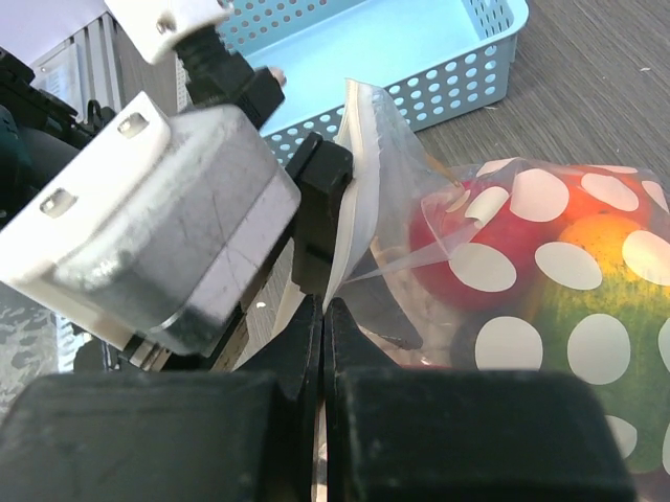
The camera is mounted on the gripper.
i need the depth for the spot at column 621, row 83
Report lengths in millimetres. 330 millimetres.
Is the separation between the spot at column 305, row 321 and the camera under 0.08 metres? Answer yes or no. No.
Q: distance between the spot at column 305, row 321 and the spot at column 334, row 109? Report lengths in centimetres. 24.8 centimetres.
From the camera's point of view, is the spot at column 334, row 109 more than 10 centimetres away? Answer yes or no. Yes.
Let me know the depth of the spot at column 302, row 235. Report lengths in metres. 0.166 metres.
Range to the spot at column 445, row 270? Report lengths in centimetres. 18.4 centimetres.
